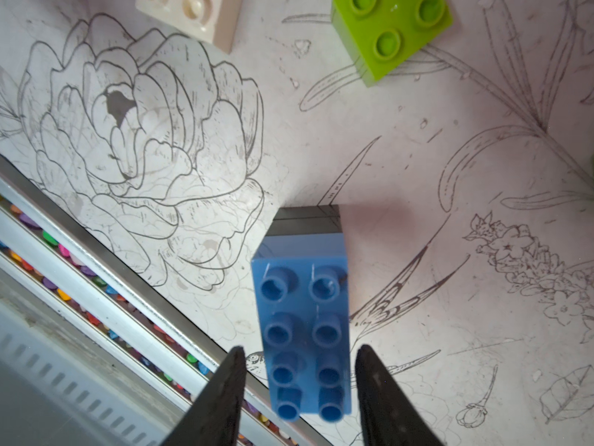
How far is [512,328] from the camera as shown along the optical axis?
0.148 meters

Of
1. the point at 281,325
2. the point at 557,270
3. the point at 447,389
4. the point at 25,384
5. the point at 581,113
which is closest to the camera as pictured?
the point at 281,325

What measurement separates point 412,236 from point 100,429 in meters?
0.282

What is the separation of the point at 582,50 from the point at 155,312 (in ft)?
0.827

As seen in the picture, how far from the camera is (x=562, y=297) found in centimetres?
13.8

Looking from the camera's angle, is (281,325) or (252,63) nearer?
(281,325)

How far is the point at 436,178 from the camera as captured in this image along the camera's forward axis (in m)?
0.123

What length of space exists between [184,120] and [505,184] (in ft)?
0.529

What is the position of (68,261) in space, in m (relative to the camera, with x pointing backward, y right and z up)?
(-0.163, -0.146, -0.023)

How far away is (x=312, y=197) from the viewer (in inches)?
5.21

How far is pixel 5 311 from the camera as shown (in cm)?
17.6

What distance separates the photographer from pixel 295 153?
0.126 meters

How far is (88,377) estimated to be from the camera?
0.626 feet

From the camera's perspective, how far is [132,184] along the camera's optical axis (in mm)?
140

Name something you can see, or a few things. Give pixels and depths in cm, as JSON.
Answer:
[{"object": "long blue brick", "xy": [302, 308], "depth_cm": 8.2}]

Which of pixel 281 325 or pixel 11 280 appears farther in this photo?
pixel 11 280

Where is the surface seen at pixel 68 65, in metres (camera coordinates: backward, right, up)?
(-0.122, -0.111, 0.072)

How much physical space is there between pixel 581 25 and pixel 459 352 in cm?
16.1
